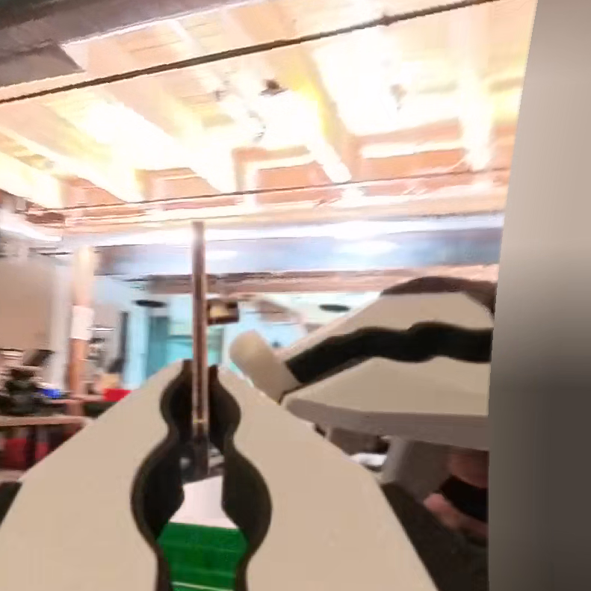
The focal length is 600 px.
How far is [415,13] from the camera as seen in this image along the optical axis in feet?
12.326

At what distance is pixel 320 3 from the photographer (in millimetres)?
4304

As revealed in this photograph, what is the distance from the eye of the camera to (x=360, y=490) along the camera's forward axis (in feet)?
0.303

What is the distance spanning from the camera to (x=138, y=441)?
99mm

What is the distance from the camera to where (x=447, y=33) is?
472.9 cm

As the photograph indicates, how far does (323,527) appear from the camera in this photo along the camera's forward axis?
8.4cm

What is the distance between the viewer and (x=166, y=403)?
113 millimetres
